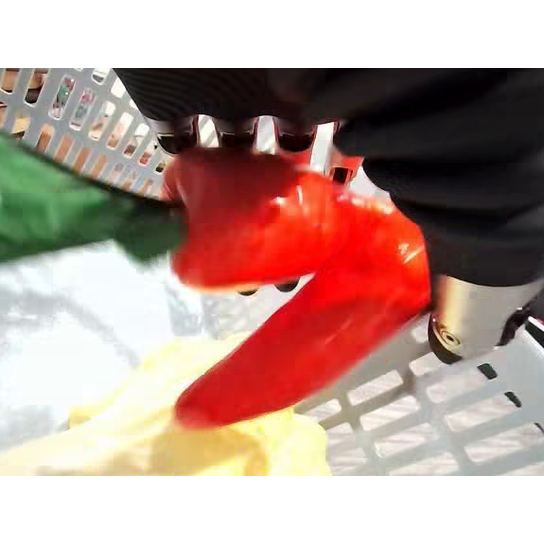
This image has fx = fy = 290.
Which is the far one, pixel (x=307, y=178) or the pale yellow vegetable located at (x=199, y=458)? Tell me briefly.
The farther one is the pale yellow vegetable located at (x=199, y=458).
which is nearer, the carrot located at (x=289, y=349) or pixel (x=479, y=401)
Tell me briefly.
Looks like the carrot located at (x=289, y=349).
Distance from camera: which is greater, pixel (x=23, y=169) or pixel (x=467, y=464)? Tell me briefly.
It would be pixel (x=467, y=464).
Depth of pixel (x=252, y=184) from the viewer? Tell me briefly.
Roughly 0.086 m.
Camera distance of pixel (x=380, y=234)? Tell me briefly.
0.117 m.
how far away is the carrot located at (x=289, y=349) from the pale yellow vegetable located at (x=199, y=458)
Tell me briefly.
Straight line: 0.083 m.
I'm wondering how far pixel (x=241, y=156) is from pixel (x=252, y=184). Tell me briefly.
They're about 0.011 m apart.
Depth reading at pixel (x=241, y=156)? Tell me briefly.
0.090 m, roughly.
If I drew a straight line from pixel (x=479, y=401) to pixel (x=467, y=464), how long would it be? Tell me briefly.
Roughly 0.035 m.
